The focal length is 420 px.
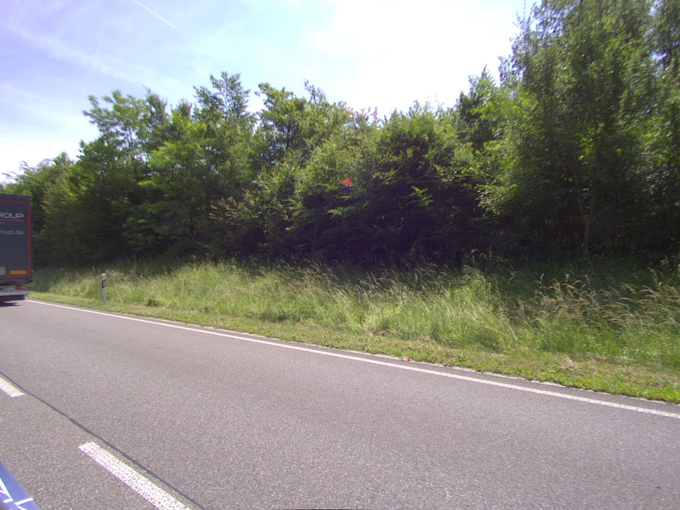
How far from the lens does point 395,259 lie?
15378mm

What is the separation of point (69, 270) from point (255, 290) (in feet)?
89.2

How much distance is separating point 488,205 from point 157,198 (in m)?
23.2

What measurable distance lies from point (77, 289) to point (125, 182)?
9.17m

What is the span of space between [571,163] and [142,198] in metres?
25.1

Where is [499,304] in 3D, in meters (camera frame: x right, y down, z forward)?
(3.81, 1.15, 10.27)

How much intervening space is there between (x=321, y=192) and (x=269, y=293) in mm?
6719

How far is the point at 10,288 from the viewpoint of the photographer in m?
14.5

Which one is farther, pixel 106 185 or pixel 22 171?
pixel 22 171

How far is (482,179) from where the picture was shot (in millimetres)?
13320

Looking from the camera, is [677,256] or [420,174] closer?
[677,256]

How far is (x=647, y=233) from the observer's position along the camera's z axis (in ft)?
37.9

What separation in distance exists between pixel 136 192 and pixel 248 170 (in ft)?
32.1

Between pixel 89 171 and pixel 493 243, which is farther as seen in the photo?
pixel 89 171

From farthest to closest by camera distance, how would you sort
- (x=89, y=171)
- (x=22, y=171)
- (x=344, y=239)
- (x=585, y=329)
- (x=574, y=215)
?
(x=22, y=171) → (x=89, y=171) → (x=344, y=239) → (x=574, y=215) → (x=585, y=329)

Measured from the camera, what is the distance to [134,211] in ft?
89.0

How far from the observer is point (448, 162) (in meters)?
13.9

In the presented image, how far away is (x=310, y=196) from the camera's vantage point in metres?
17.7

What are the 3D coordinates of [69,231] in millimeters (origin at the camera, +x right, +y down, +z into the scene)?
(-22882, -1930, 35159)

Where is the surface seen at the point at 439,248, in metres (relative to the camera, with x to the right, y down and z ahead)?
(3.18, -0.20, 13.65)

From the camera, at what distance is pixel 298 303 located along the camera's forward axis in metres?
12.4

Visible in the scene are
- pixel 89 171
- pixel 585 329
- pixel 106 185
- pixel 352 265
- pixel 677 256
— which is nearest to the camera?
pixel 585 329

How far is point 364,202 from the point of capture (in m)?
14.3
